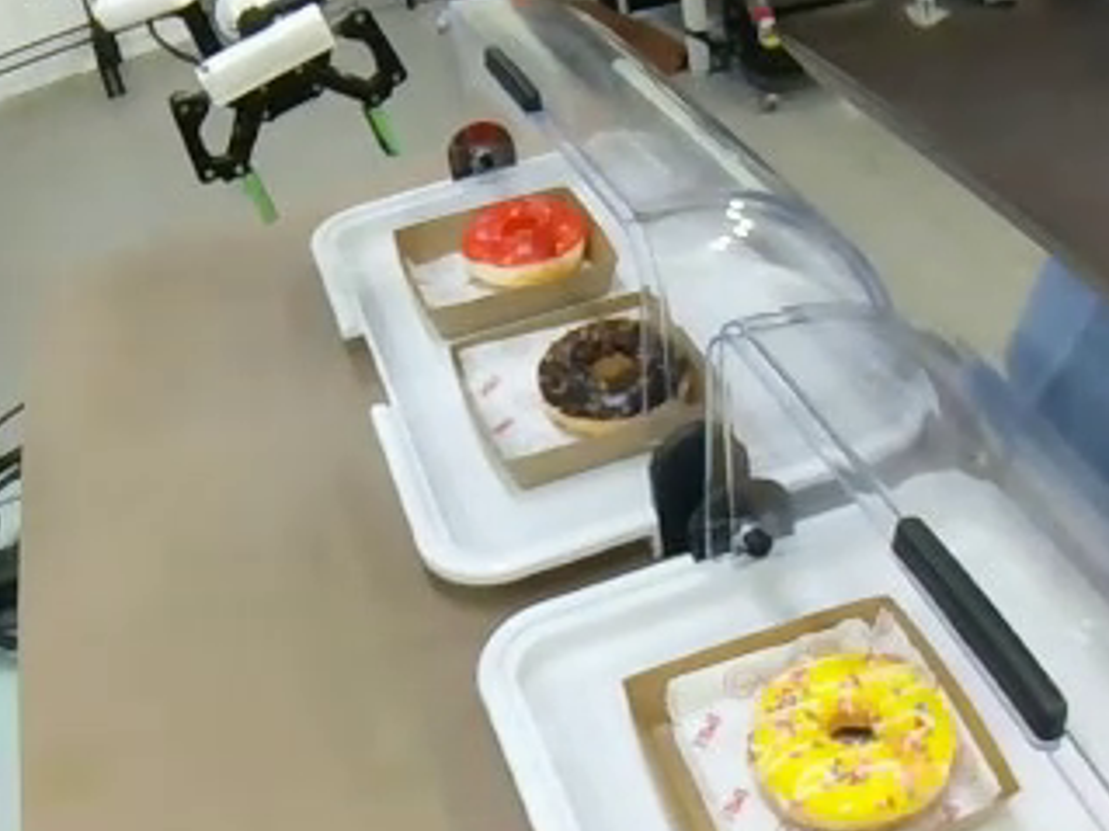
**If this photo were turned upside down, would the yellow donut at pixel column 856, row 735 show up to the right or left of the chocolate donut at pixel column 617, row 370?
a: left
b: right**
a

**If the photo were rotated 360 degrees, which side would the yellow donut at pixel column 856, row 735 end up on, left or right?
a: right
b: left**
a

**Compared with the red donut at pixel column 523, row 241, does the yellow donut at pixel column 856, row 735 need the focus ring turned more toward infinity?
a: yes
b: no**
b

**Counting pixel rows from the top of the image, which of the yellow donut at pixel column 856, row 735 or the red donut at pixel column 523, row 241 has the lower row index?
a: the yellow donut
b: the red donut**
b

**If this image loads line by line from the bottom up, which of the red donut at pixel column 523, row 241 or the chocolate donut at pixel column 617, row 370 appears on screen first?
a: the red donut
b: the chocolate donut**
b

